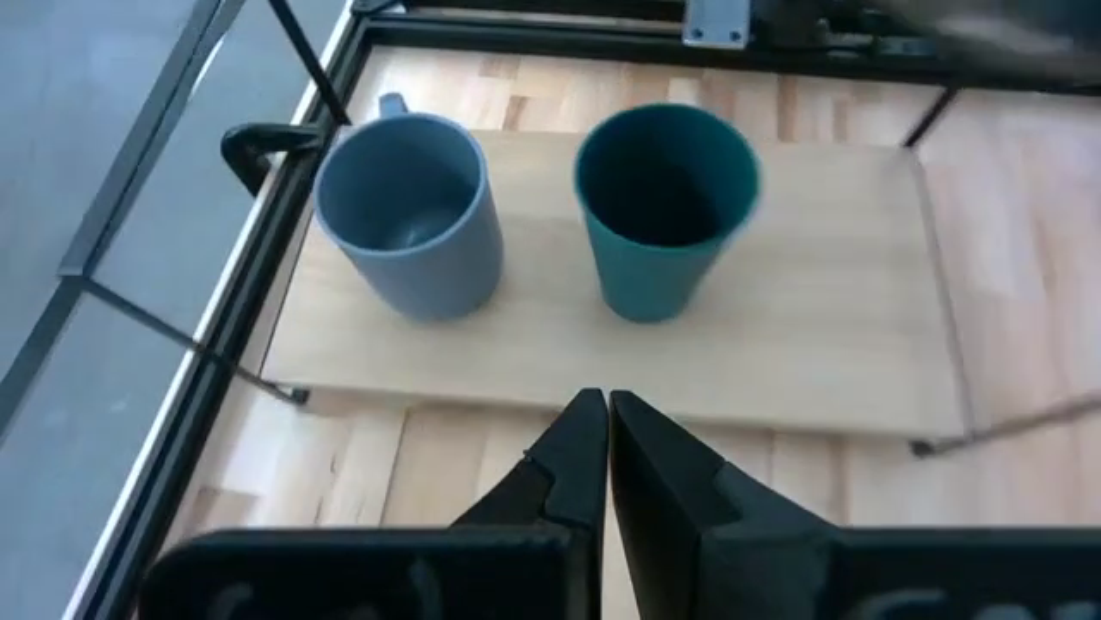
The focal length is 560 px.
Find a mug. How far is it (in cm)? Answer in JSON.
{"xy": [415, 214], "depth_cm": 34.4}
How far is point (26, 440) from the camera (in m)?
1.270
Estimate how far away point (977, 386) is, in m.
0.350
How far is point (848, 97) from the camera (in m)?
0.455
